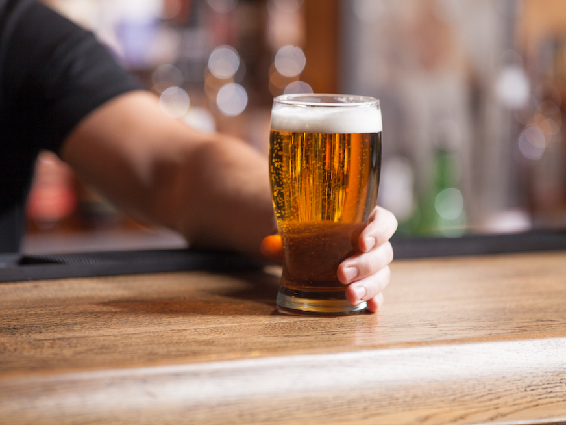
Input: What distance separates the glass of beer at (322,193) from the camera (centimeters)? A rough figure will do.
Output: Around 67 cm.
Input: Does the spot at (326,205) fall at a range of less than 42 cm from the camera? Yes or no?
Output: No.
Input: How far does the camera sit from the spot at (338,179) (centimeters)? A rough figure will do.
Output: Around 67 cm.
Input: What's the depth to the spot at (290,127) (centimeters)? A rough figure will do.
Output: Around 67 cm.
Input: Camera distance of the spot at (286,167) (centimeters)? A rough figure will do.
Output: Around 68 cm.
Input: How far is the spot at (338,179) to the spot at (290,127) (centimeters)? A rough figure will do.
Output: Around 5 cm.
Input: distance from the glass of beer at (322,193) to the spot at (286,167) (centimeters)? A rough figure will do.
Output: Around 3 cm.
